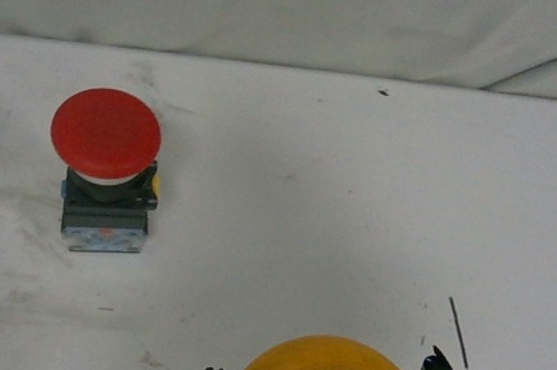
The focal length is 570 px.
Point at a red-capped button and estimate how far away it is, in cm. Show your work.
Location: (106, 136)
Edge pixels: (51, 134), (160, 134)
Span in the image = 160 - 51 = 109 px
Real span ~ 3.7 cm
Depth = focal length * real span / span in the image = 570 * 3.7 / 109 = 19.3 cm
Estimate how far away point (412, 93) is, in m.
0.349
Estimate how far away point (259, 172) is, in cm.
29.7
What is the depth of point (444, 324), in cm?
28.5
